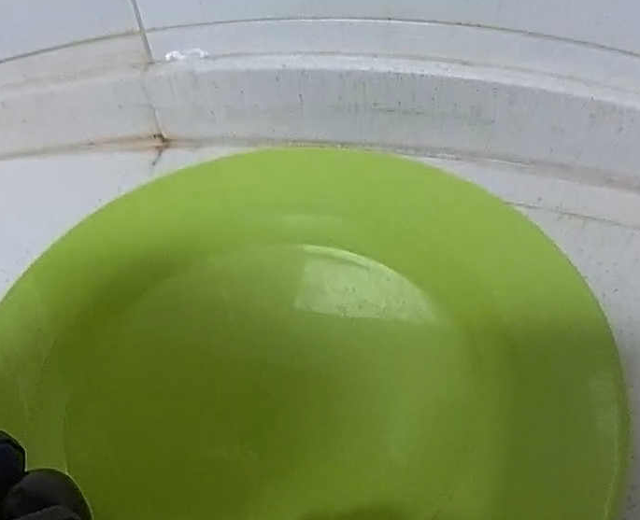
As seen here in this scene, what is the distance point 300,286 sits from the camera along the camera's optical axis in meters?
0.207

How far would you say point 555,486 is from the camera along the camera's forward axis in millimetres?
134

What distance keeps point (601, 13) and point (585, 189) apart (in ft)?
0.273

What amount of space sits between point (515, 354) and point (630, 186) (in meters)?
0.133

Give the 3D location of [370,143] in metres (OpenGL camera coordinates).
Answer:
(0.024, 0.057, -0.274)

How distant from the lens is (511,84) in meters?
0.234

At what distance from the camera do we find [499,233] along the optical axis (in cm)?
19.9

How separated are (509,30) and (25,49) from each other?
253mm

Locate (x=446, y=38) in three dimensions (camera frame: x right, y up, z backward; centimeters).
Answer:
(5.5, 10.1, -24.1)

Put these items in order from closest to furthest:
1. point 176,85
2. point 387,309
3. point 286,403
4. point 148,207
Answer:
point 286,403 < point 387,309 < point 148,207 < point 176,85

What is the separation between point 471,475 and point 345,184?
0.408 feet

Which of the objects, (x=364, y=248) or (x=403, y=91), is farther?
(x=403, y=91)

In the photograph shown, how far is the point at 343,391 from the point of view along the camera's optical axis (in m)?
0.175

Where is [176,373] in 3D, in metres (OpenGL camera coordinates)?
(-0.048, -0.037, -0.186)

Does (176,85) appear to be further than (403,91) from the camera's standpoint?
Yes

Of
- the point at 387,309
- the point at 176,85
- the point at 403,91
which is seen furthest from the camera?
the point at 176,85

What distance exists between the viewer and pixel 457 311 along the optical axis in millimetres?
188

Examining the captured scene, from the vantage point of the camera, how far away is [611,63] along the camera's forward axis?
0.731 feet

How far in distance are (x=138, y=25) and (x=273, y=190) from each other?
125mm

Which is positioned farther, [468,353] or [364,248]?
[364,248]

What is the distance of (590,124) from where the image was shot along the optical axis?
23.4 centimetres

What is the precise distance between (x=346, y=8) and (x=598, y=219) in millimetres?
142

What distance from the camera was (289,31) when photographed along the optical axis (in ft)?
0.842
